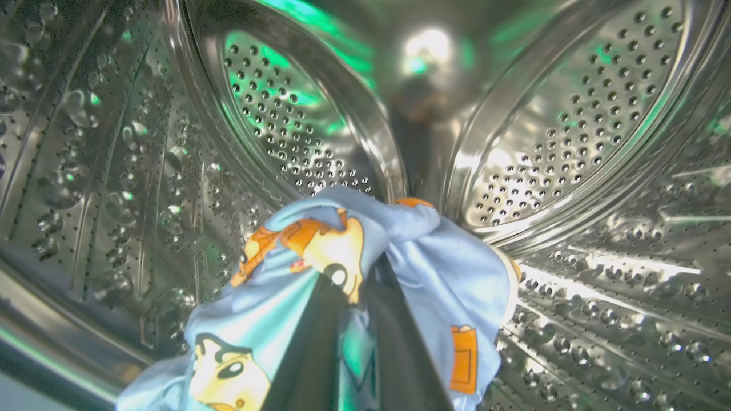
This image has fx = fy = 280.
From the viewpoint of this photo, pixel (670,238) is 23.1 cm away.
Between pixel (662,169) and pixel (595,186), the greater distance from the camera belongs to pixel (595,186).
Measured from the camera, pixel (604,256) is 26.9 cm away.
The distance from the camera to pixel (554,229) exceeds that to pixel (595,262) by 4.1 cm.
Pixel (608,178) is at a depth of 27.8 cm.
